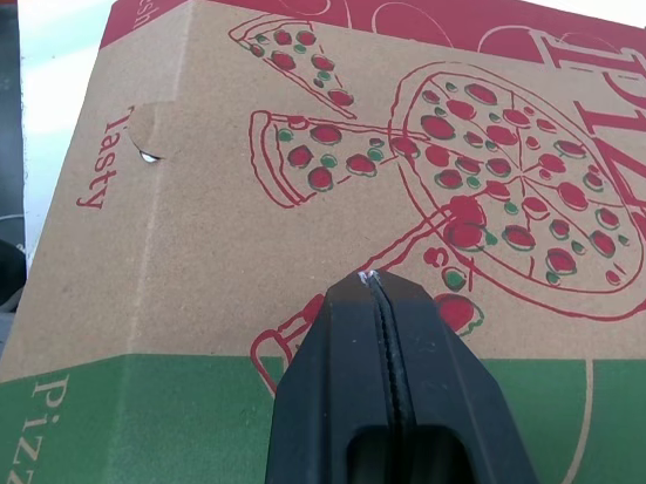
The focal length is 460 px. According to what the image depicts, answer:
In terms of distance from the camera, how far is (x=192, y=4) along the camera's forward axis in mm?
151

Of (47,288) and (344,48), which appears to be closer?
(47,288)

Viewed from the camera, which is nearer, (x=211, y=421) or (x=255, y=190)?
(x=211, y=421)

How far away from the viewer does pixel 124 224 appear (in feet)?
0.358

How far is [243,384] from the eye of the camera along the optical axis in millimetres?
91

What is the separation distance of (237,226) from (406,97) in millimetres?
75

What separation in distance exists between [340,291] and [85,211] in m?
0.068

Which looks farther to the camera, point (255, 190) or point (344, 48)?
point (344, 48)

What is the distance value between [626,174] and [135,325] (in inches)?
6.09

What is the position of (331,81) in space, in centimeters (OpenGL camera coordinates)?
(0.3, 5.1, -14.5)

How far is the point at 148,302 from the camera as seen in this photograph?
9.7cm

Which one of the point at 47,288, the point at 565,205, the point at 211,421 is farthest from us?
the point at 565,205

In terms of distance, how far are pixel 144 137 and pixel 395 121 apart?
72mm

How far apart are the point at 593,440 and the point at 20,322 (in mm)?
133

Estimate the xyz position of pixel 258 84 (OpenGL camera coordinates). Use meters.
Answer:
(-0.019, 0.047, -0.137)

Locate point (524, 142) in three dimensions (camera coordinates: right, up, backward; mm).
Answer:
(66, 33, -148)

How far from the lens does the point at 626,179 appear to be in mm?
147

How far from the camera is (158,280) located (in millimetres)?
100

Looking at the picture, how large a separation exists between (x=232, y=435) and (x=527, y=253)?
8.7cm

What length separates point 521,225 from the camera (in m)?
0.128

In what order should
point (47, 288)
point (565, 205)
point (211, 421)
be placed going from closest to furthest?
point (211, 421) < point (47, 288) < point (565, 205)

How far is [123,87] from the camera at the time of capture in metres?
0.139

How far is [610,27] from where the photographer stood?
20.3 cm
